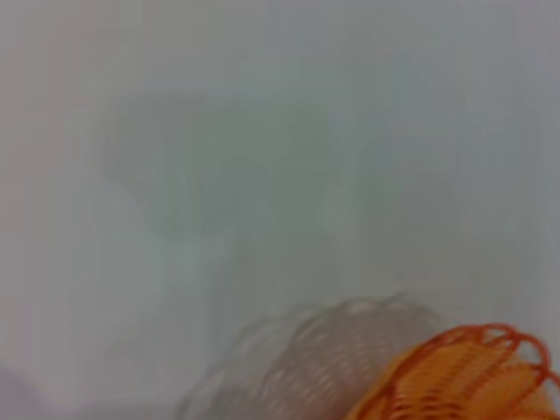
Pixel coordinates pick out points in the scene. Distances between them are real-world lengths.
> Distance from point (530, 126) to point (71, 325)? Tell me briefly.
distance from point (71, 325) to point (530, 126) is roughly 35.6 centimetres
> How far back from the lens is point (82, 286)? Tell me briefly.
In camera coordinates, point (82, 286) has a depth of 17.2 centimetres.
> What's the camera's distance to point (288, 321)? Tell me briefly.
The image puts point (288, 321) at a depth of 22.9 centimetres.
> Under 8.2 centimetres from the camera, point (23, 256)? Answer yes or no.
no
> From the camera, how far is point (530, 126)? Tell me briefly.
The depth of point (530, 126) is 42.2 centimetres.
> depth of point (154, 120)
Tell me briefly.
Along the camera's viewing axis, point (154, 120) is 19.8 centimetres out.
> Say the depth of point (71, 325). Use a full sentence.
From where the picture was taken, point (71, 325) is about 16.7 centimetres away.
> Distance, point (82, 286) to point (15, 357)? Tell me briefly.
Straight-line distance, point (82, 286) to point (15, 357): 2.6 centimetres.
